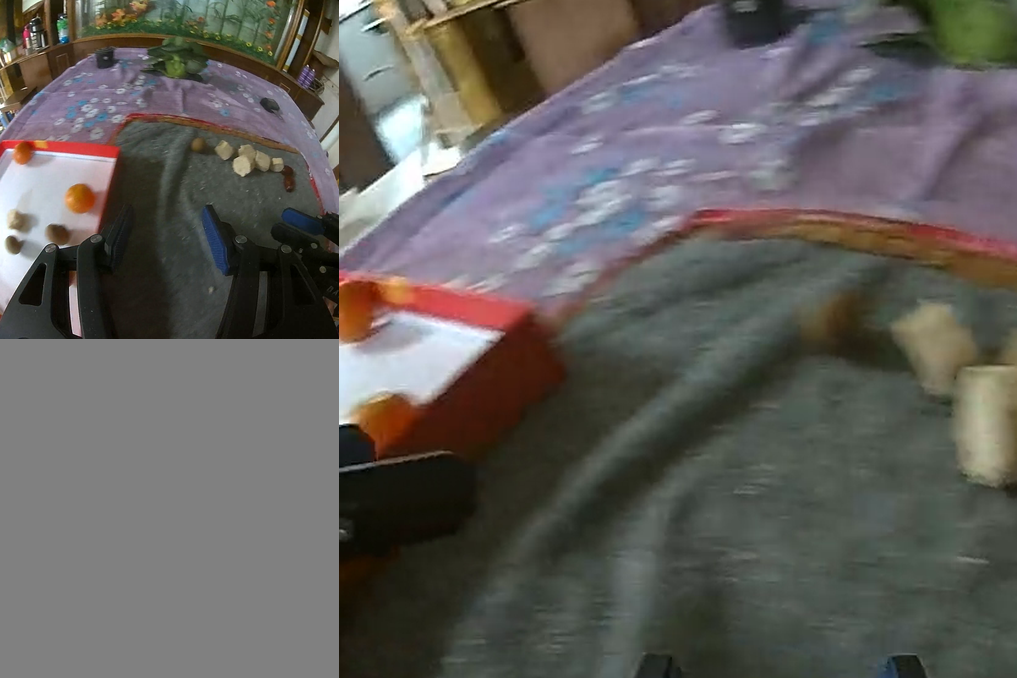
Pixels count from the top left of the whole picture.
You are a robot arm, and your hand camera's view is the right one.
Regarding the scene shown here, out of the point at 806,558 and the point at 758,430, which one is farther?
the point at 758,430

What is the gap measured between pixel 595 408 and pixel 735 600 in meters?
0.102

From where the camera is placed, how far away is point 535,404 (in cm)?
28.4

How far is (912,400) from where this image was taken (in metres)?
0.220

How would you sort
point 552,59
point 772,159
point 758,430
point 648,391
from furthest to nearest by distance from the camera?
point 552,59, point 772,159, point 648,391, point 758,430

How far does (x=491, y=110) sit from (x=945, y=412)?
89.83 inches

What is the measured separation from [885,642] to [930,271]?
0.459 ft

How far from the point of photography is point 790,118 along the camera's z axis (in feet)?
1.404

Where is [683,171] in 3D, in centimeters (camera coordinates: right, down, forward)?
(0.2, -9.4, 41.5)

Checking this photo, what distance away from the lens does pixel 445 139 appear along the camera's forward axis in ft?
7.715

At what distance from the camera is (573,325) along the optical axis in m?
0.316

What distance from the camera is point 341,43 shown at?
4.020m

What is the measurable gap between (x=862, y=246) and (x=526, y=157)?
1.085 feet

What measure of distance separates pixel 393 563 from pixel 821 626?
15.2 cm

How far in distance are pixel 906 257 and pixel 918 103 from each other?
0.559 feet

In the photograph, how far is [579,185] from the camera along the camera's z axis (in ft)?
1.496

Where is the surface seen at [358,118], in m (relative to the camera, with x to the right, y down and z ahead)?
(-1.693, -1.225, 3.644)

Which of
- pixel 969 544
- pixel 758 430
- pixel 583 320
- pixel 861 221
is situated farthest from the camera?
pixel 583 320

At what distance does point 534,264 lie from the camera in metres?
0.395

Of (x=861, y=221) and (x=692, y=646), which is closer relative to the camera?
(x=692, y=646)

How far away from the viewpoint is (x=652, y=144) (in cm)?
46.6

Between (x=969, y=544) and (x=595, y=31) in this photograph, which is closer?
(x=969, y=544)

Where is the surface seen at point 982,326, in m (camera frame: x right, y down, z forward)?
(0.097, -0.006, 0.229)
